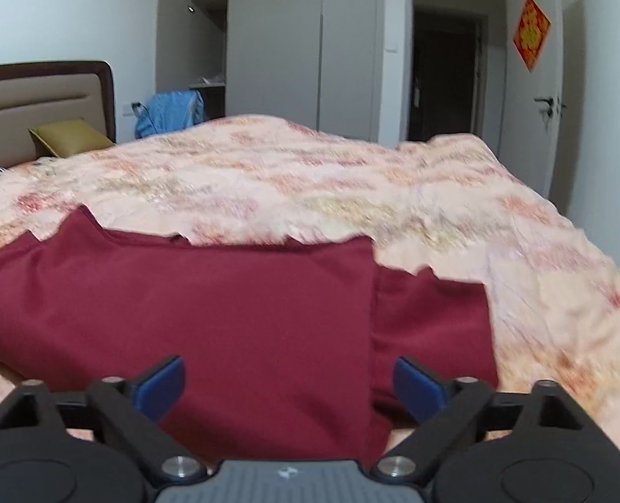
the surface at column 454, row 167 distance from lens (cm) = 93
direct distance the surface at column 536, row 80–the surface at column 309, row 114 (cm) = 174
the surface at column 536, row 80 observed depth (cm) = 184
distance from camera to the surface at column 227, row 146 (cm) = 138
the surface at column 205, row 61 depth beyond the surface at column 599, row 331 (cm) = 290
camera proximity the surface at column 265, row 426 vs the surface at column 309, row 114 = surface at column 265, row 426
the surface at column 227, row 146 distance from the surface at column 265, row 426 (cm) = 134
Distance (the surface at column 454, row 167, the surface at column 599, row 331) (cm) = 73
